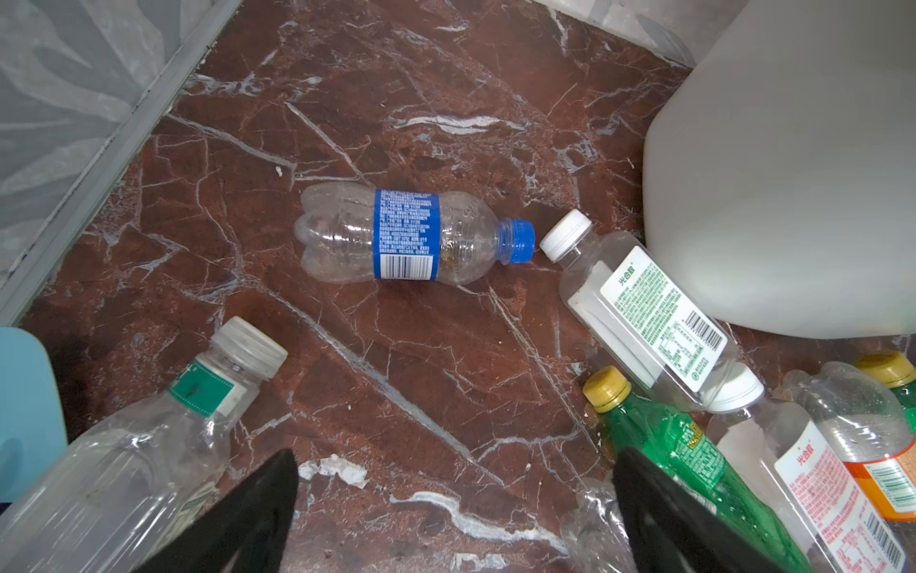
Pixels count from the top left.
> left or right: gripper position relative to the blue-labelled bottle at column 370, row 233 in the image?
Right.
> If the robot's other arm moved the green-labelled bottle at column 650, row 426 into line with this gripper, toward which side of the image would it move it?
Left.
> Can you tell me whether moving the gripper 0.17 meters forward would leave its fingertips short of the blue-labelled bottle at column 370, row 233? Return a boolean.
False
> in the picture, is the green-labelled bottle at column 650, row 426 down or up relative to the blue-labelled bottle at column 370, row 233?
Down.
